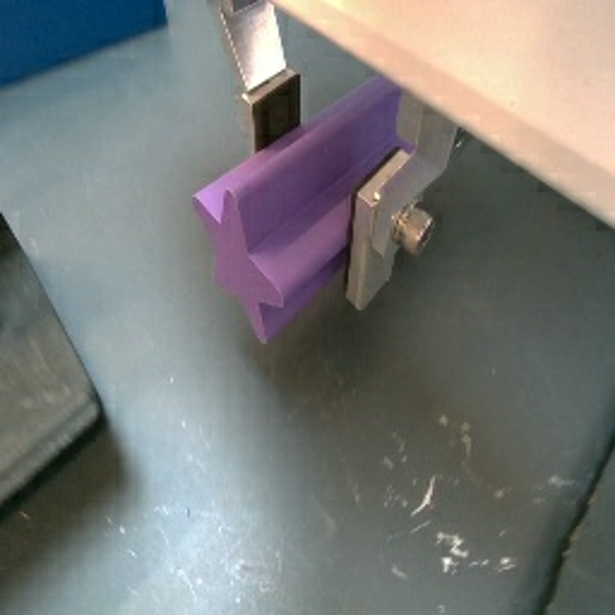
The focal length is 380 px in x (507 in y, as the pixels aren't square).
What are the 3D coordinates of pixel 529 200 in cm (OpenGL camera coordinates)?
(13.1, 4.6, -21.2)

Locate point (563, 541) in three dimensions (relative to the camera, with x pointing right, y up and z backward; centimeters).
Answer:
(9.2, -6.2, -13.1)

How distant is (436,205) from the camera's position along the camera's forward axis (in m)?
0.207

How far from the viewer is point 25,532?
12.5 centimetres

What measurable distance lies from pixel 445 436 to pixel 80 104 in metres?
0.255

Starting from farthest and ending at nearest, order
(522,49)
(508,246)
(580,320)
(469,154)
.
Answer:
1. (469,154)
2. (508,246)
3. (580,320)
4. (522,49)

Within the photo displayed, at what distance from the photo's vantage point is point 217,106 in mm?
240

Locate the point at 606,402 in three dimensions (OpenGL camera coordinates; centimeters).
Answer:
(12.9, -3.0, -15.7)

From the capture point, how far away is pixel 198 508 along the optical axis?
0.131m

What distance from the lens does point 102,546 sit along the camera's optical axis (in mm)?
124

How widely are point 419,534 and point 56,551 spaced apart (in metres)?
0.122

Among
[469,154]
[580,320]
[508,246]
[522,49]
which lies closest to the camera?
[522,49]

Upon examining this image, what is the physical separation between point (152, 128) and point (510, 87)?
8.47 inches

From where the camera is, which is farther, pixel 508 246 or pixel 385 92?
pixel 508 246

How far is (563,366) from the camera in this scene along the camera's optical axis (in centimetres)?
16.4

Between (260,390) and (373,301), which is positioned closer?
(260,390)

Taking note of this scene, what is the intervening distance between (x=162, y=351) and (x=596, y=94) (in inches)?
5.91

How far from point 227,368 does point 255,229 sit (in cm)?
5.6

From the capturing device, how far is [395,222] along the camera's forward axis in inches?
4.20

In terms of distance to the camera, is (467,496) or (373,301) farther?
(373,301)

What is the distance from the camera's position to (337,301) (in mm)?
174

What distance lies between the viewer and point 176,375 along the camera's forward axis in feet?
0.503

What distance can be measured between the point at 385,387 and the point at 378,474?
28 mm
